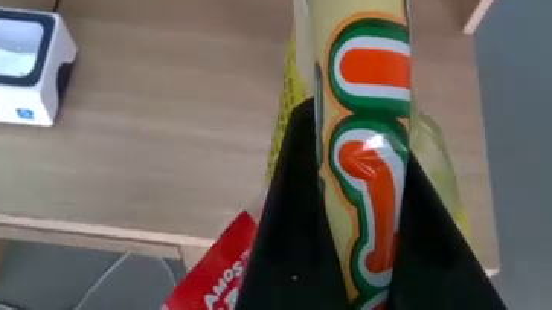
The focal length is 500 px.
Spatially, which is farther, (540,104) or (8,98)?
(540,104)

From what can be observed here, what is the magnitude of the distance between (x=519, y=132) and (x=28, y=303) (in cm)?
134.5

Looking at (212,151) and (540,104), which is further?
(540,104)

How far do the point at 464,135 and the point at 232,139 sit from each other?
28.0 centimetres

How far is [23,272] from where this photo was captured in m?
1.119

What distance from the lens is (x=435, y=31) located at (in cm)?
66.0

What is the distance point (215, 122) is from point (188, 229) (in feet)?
0.410

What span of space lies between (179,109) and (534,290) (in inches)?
43.79

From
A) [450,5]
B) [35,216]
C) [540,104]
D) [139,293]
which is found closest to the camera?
[35,216]

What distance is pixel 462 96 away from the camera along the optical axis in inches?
24.48

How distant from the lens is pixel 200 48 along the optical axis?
23.80 inches

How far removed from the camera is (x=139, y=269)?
1.140 metres

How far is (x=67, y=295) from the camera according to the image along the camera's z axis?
1.108 meters

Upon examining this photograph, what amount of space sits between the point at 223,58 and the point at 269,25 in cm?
7.7

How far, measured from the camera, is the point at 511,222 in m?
1.331

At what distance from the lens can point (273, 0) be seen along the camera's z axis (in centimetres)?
64.5

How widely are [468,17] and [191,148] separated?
0.416m

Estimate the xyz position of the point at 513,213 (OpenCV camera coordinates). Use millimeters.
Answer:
(645, 157, 1343)

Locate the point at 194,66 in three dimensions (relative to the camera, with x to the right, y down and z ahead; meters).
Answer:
(-0.096, -0.105, 0.593)

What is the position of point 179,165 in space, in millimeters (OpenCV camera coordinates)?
(-103, 11, 541)

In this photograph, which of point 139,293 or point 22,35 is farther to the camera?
point 139,293

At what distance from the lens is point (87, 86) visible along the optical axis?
56.9 centimetres

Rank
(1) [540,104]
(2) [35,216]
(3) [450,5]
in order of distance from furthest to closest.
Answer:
(1) [540,104] > (3) [450,5] > (2) [35,216]
